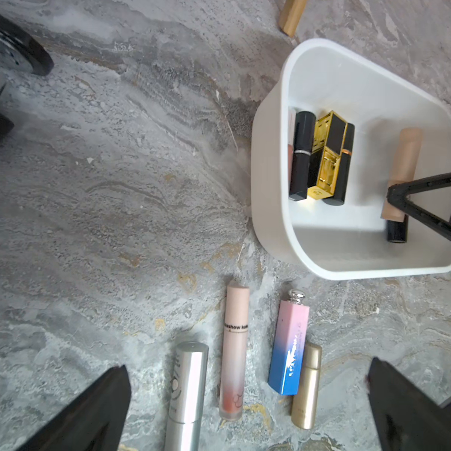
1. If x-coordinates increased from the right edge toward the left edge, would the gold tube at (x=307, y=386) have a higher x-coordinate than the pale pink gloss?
no
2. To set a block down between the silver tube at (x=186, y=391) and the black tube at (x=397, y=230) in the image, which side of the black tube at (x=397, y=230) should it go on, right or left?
left
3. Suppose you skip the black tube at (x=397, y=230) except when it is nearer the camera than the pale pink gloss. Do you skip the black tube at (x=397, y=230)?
yes
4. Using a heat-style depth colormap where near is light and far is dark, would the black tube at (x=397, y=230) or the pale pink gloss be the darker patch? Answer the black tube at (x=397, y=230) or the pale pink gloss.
the black tube
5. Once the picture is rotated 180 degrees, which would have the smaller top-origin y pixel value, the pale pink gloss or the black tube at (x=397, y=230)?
the pale pink gloss
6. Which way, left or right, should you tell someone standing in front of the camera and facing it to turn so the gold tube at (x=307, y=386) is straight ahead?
left
